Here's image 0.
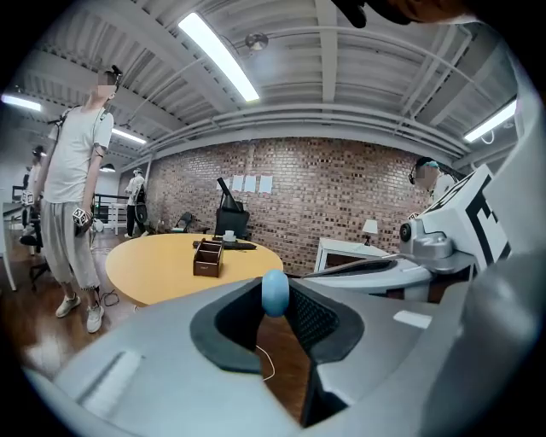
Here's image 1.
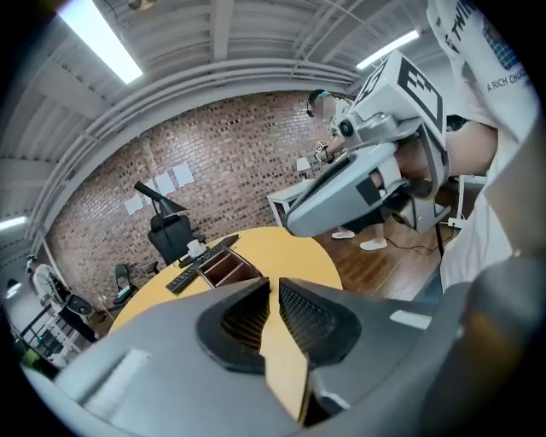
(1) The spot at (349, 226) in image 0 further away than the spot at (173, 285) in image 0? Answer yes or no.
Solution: yes
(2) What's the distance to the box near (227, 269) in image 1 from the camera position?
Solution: 0.34m
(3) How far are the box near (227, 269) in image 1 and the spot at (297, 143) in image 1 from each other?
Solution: 2.18m
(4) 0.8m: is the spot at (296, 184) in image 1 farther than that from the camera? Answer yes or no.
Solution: yes
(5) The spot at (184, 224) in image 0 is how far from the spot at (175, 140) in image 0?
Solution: 2.22m
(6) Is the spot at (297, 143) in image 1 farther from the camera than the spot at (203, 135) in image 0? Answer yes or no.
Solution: no
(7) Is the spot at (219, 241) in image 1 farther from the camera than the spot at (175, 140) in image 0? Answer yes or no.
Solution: no
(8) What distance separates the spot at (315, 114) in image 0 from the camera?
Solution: 1.54m
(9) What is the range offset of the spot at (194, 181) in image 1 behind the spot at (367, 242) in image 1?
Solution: 0.28m
